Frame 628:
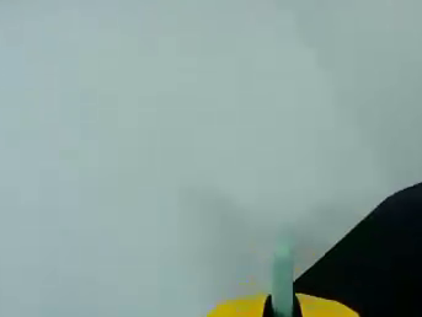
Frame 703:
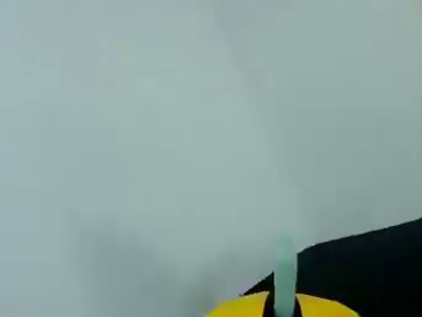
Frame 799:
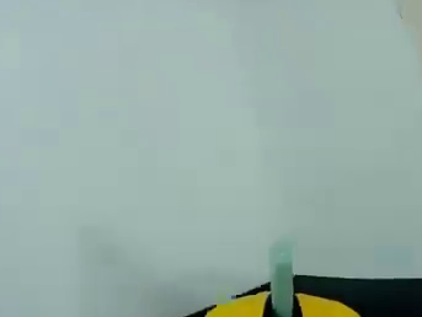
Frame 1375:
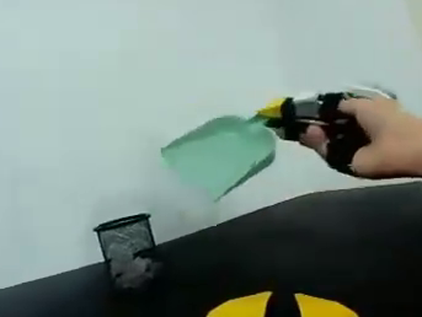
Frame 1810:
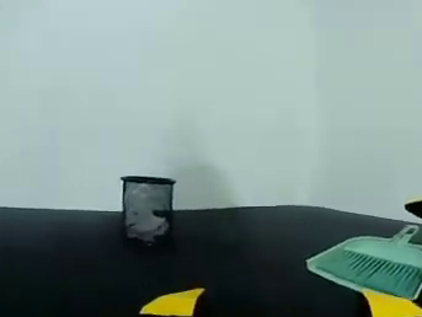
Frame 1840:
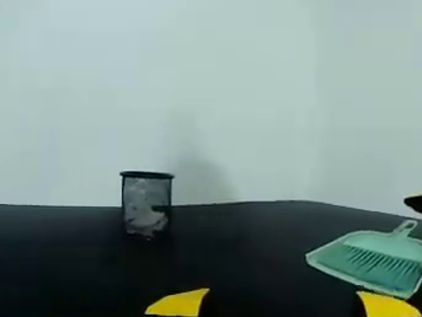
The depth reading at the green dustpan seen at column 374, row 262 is 0.26 metres.
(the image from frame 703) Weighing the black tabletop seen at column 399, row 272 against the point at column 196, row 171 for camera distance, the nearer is the black tabletop seen at column 399, row 272.
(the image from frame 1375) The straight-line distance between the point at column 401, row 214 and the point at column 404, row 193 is 0.17 metres.
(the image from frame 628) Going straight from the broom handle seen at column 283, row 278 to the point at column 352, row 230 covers 0.57 metres.
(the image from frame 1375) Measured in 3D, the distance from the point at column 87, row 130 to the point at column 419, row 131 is 0.64 metres.
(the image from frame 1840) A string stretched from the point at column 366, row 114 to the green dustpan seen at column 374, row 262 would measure 0.63 metres.
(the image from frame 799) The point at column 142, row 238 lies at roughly 0.57 metres from the camera.
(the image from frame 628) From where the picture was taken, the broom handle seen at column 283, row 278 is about 0.10 metres away.
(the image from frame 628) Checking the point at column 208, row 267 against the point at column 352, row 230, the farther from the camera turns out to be the point at column 352, row 230.
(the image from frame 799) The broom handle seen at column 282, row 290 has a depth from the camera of 0.09 metres.
